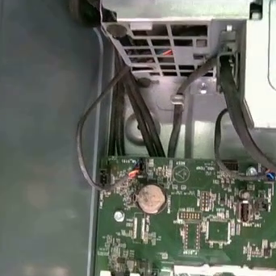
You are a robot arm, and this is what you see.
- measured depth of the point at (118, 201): 0.235 metres.
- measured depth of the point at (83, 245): 0.217 metres.
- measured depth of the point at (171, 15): 0.164 metres.
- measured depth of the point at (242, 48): 0.162 metres.
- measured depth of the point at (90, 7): 0.194 metres.
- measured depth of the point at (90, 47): 0.227 metres.
